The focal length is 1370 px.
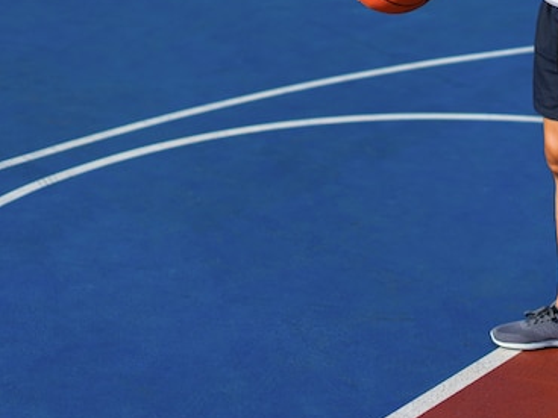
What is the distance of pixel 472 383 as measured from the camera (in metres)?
5.03

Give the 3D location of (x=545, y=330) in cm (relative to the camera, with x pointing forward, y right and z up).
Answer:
(524, 102, -47)

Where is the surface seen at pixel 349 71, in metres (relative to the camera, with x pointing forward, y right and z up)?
(8.28, 0.43, 0.83)

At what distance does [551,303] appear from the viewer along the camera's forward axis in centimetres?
560

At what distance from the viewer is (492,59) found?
8.52m

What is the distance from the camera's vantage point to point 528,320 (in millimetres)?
5302

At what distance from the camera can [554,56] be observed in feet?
15.8

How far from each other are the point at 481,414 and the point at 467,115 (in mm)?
3080

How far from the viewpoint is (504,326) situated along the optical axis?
5.33m

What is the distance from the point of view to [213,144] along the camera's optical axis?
7.29 meters

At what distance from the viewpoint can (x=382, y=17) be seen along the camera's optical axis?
30.6 ft

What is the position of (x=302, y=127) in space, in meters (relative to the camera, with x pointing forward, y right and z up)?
(7.48, 0.13, 0.44)

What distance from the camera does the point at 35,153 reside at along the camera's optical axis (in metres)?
7.19
